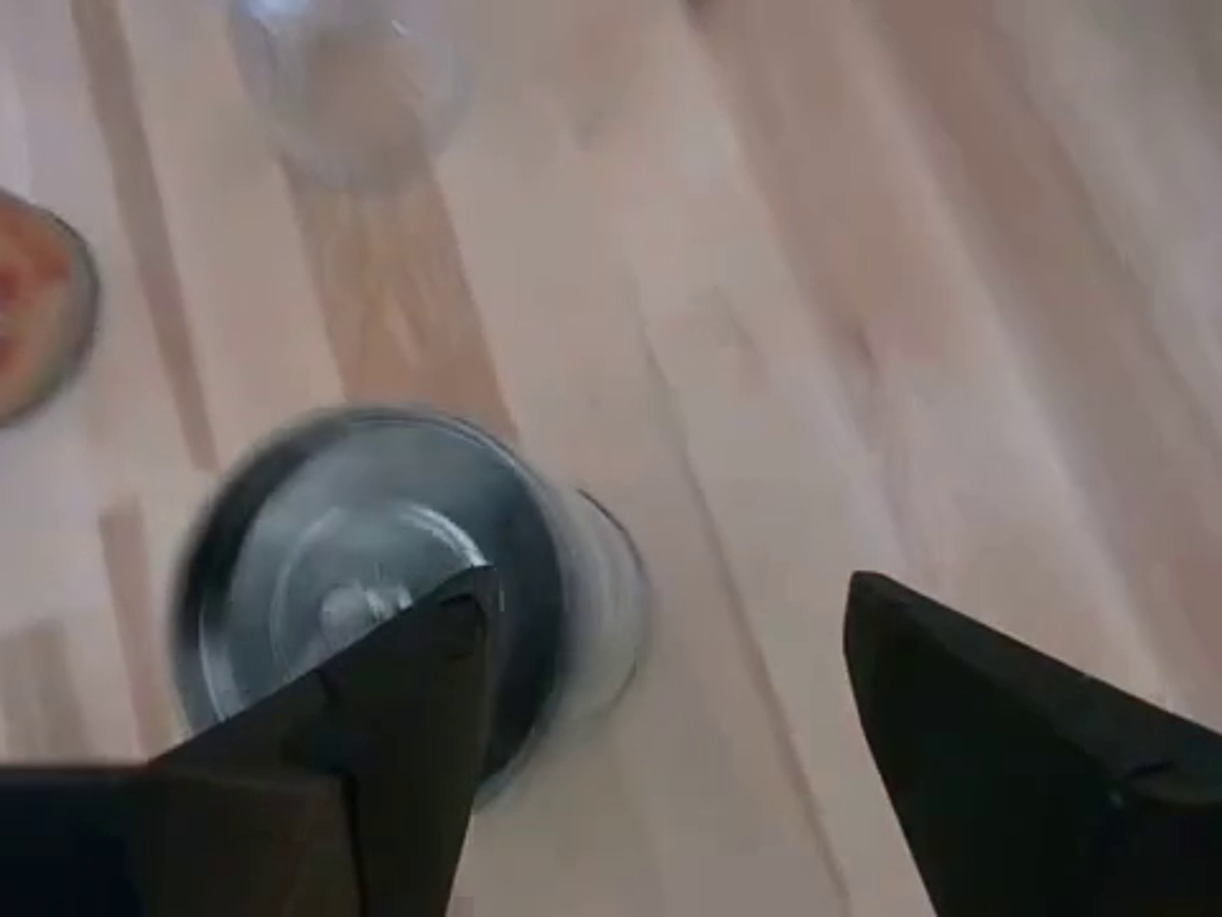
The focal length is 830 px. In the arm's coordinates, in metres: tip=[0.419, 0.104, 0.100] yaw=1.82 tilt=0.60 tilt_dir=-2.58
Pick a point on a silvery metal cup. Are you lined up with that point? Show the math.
Silvery metal cup: at (383, 497)
Spot straight below the gripper: (726, 619)
Gap right in the picture ≈ -0.053 m
Gap up in the picture ≈ 0.019 m
Picture right, in the arm's axes = (cos(yaw), sin(yaw)) = (cos(1.82), sin(1.82)) = (-0.247, 0.969)
Picture up, in the arm's axes = (-sin(yaw), cos(yaw)) = (-0.969, -0.247)
Move = gap right · picture right + gap up · picture up = -0.053 · (-0.247, 0.969) + 0.019 · (-0.969, -0.247) = (-0.005, -0.056) m
Target = tip + move = (0.419, 0.104) + (-0.005, -0.056) = (0.414, 0.048) m
Distance to move = √((-0.005)² + (-0.056)²) = 0.056 m
Lined up (within 0.02 m)? 0.056 ≥ 0.02, so no
